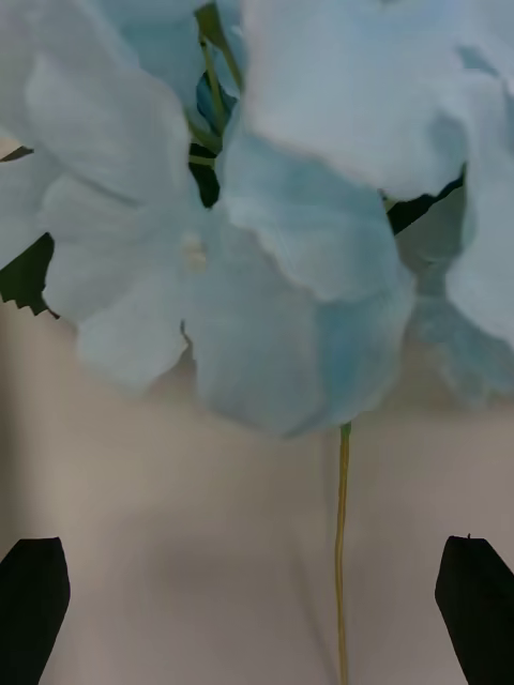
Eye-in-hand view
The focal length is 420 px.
Pixel (368, 618) appears at a camera distance of 17.8 centimeters.
Pixel (407, 492) sits 17.2 centimeters from the camera.
Measured from the camera, pixel (358, 517) is 17.1 centimeters away.
